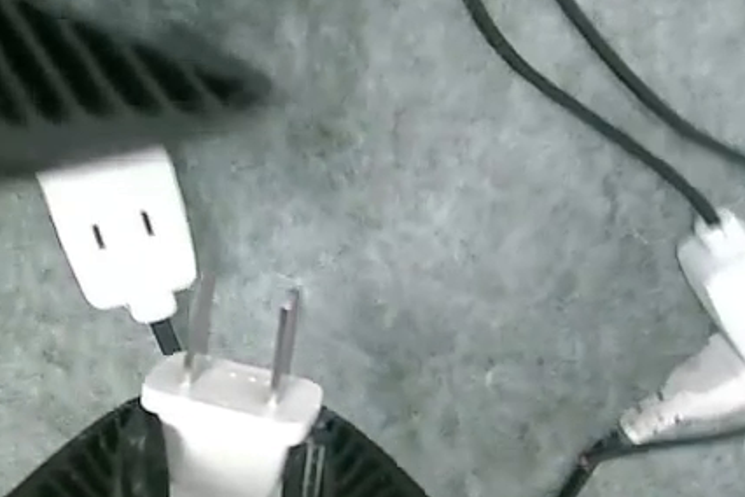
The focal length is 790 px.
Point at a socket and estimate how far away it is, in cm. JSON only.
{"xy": [116, 233], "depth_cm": 18.7}
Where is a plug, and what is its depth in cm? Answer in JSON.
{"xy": [228, 391], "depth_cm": 11.5}
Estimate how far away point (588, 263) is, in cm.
22.9
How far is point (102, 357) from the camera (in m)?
0.22
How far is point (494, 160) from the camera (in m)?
0.21
